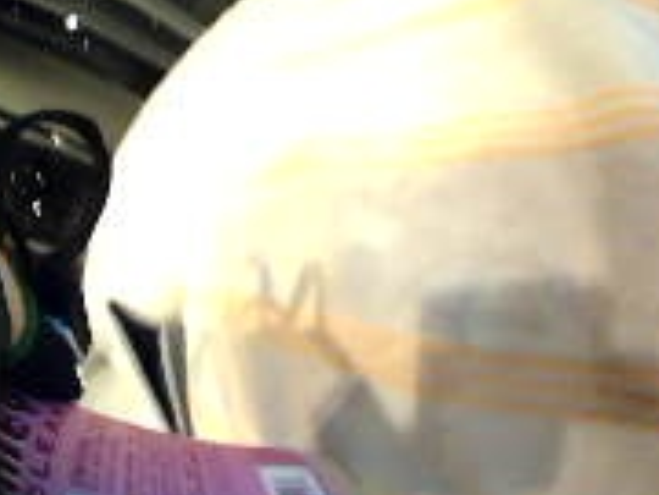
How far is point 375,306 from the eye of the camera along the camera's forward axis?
90mm

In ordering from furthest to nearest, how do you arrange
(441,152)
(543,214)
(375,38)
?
(375,38), (441,152), (543,214)

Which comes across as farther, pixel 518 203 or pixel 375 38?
pixel 375 38

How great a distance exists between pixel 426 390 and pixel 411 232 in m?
0.05

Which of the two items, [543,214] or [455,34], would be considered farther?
[455,34]

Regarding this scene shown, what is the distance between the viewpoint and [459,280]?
0.244 feet

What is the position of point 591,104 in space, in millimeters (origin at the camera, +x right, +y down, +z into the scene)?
(73, -39, 55)

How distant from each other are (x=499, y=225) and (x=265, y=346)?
97 millimetres

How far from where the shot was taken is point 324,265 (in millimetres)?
107

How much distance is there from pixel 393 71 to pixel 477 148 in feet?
0.17

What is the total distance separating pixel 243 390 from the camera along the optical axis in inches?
4.77

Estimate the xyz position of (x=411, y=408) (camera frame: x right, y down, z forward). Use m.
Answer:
(0.023, 0.046, 0.076)

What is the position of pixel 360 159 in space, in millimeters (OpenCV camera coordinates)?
(11, -32, 105)

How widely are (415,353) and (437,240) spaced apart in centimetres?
3.3

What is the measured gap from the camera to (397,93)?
0.10 meters

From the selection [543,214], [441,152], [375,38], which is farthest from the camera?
[375,38]

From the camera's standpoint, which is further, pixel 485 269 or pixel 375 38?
pixel 375 38

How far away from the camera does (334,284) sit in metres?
0.10

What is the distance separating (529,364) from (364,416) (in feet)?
0.17

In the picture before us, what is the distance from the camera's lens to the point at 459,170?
0.261 ft

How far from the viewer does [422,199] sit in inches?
3.37

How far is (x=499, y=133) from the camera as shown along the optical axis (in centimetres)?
7.3

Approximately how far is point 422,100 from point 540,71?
0.04 metres
